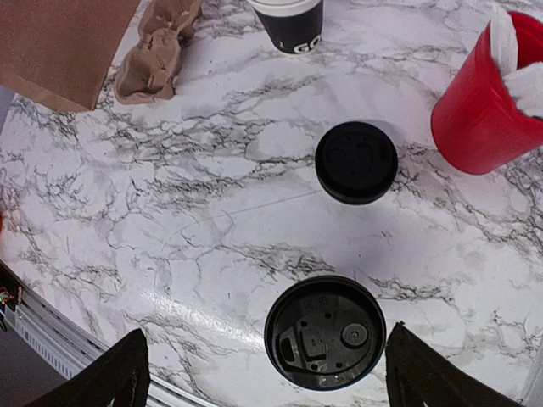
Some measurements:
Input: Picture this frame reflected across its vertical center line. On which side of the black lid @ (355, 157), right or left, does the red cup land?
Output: left
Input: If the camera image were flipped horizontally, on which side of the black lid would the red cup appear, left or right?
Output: left
